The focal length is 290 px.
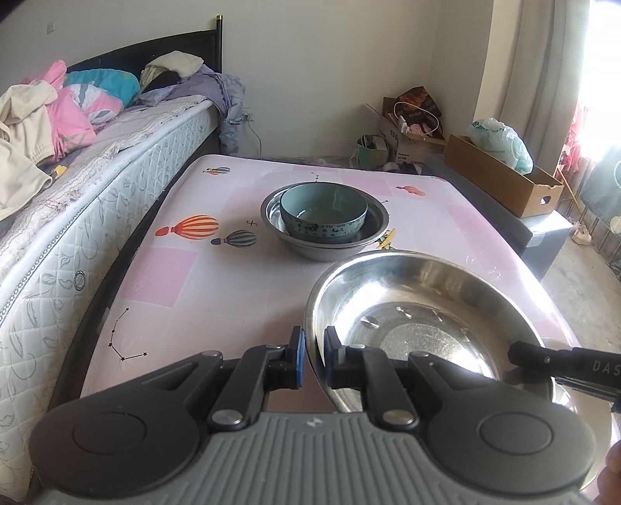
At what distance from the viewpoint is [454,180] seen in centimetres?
90.8

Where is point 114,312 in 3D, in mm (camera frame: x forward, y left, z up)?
(272, 227, -55)

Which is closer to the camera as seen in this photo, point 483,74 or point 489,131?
point 489,131

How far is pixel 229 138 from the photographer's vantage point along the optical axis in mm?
1569

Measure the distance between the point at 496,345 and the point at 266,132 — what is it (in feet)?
6.066

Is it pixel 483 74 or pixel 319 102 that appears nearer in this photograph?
pixel 483 74

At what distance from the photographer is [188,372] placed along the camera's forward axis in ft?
0.261

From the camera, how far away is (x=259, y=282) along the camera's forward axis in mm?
333

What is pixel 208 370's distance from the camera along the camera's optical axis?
0.080m

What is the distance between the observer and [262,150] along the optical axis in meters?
1.806

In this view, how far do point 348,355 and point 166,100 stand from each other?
1.505m

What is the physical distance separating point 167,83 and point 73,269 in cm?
127.4

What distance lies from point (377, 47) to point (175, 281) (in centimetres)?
180.3

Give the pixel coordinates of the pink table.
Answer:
(217, 280)

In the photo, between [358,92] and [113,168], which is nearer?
[113,168]

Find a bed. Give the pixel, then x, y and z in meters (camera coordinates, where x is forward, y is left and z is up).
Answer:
(78, 187), at (0.454, 0.505, 0.168)

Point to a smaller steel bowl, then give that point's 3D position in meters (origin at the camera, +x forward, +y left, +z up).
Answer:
[373,233], at (0.356, -0.075, 0.039)

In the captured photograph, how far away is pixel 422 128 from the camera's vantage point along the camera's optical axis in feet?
4.716

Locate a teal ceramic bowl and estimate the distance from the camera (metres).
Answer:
(323, 212), 0.402 metres

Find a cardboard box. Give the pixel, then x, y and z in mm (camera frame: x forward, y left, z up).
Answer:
(501, 175), at (718, -575, 274)

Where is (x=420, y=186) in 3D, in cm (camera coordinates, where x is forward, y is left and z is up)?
(57.7, -23.1, 16.9)

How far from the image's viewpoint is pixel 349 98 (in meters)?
1.604
